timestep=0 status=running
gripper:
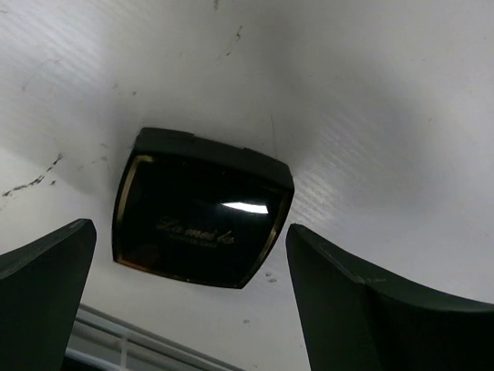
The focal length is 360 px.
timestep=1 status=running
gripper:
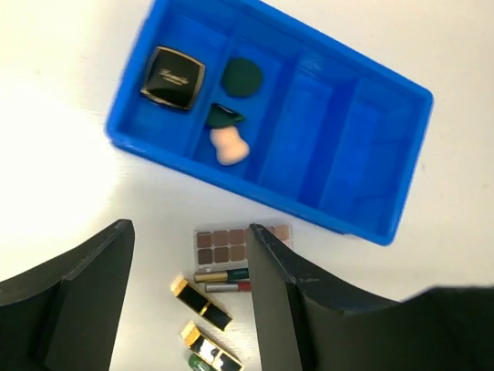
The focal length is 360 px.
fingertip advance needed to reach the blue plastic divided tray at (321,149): 9.9 in.
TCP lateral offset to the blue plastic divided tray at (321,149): Right: 6.2 in.
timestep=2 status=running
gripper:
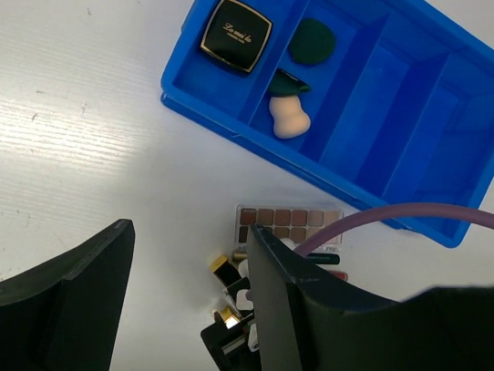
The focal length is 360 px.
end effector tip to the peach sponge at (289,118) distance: 10.2 in.
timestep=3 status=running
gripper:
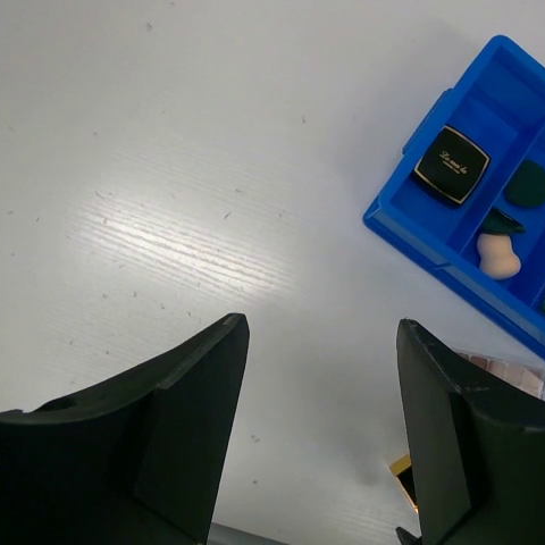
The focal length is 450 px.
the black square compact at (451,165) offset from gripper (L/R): Right: 4.6 in.
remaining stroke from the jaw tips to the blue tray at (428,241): 6.8 in.
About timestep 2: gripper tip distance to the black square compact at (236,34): 11.2 in.
